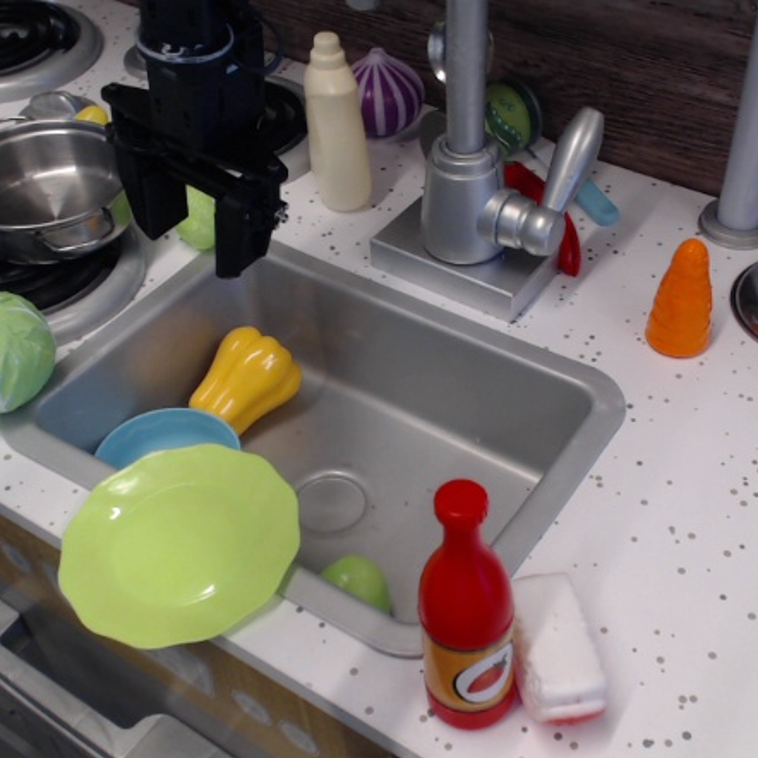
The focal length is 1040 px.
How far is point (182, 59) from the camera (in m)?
0.42
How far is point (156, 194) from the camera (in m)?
0.51
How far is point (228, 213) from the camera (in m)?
0.47
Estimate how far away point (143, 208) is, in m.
0.51
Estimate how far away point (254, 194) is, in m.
0.47
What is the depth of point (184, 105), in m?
0.45
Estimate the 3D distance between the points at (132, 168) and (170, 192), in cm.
3.3
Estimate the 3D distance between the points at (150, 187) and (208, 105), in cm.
7.3
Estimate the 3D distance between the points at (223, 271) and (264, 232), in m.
0.03
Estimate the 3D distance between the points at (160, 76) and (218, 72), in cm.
2.5
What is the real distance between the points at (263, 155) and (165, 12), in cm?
7.1
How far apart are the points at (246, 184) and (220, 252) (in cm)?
4.0
